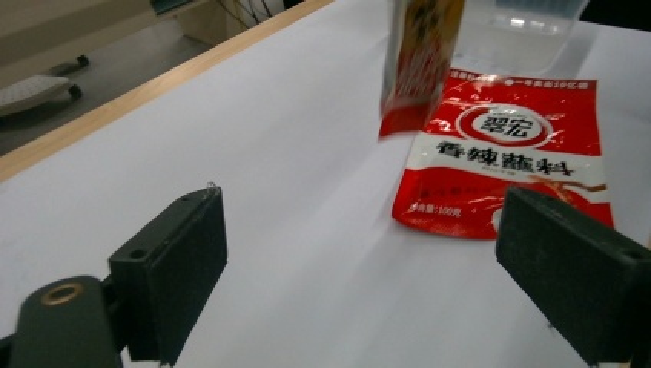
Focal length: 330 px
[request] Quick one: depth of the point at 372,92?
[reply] 39.0 cm from the camera.
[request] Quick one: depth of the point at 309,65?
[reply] 44.4 cm from the camera.
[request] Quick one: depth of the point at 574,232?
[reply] 7.1 cm from the camera.
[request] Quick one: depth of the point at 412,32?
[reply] 15.3 cm from the camera.
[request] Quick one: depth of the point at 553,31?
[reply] 35.2 cm from the camera.
